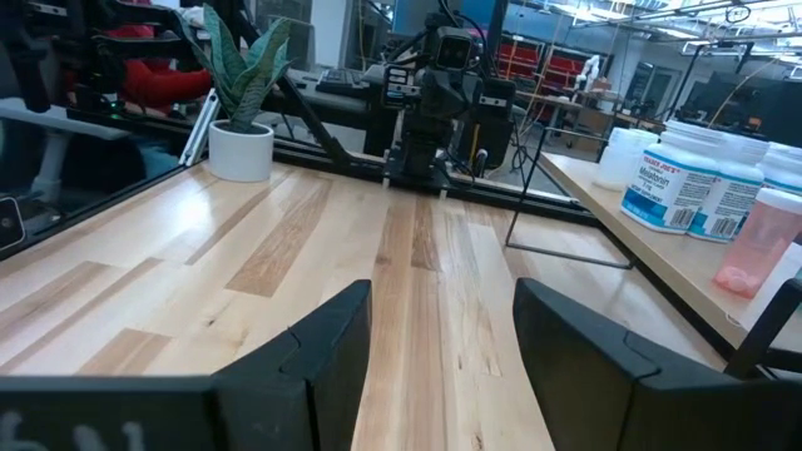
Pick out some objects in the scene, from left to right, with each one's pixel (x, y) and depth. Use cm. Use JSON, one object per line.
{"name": "green potted plant", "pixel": [241, 149], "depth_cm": 62.0}
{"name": "black keyboard", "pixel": [340, 82], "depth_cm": 144.3}
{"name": "white supplement bottle", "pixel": [618, 163], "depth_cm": 43.9}
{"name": "white supplement bottle", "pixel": [674, 176], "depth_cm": 32.1}
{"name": "white supplement bottle", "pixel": [732, 194], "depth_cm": 32.7}
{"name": "pink translucent bottle", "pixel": [775, 219], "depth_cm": 23.5}

